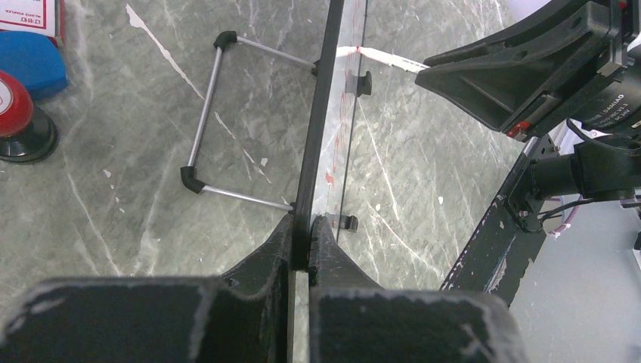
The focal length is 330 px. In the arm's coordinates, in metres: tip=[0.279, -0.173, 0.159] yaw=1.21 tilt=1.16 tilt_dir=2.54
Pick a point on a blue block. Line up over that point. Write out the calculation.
Blue block: at (29, 56)
Going straight down, the gripper lands at: (225, 235)
Offset right in the image: about -0.146 m
Offset up in the image: about 0.115 m
Image right, in the arm's axes = (cos(yaw), sin(yaw)) = (cos(1.21), sin(1.21)) = (0.353, 0.936)
Image up, in the arm's axes = (-sin(yaw), cos(yaw)) = (-0.936, 0.353)
Move = offset right * image right + offset up * image up = -0.146 * (0.353, 0.936) + 0.115 * (-0.936, 0.353) = (-0.159, -0.096) m
Goal = tip + move = (0.279, -0.173) + (-0.159, -0.096) = (0.120, -0.269) m
Distance to move = sqrt((-0.159)^2 + (-0.096)^2) = 0.186 m
Already lined up (within 0.02 m)? 0.186 >= 0.02, so no
